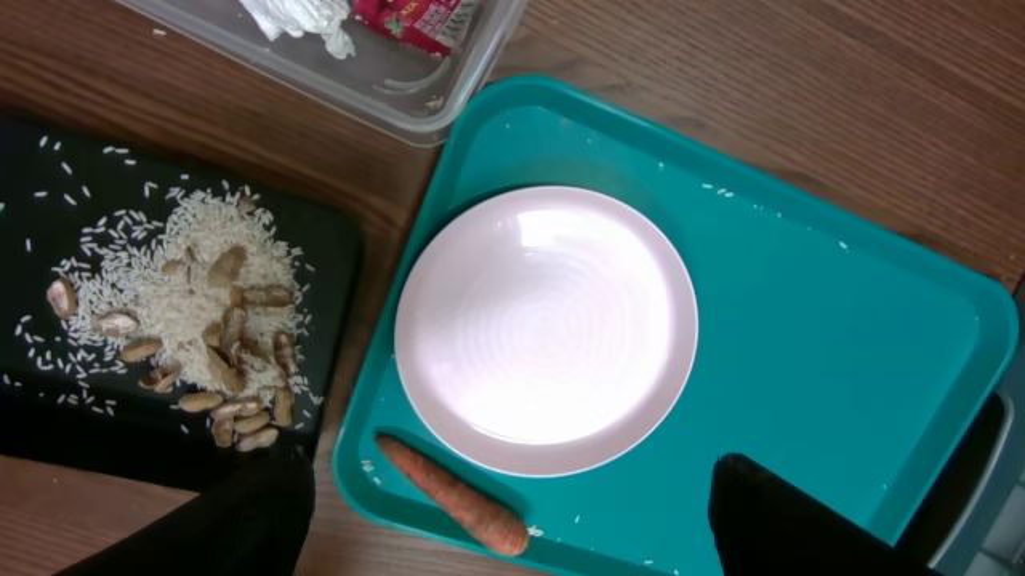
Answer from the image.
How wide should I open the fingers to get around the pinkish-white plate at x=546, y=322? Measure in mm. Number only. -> 187
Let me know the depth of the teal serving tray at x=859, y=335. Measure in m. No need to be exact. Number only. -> 0.36
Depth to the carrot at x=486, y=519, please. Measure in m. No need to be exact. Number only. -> 0.34
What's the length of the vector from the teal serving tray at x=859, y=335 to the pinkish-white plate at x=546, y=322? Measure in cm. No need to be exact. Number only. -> 22
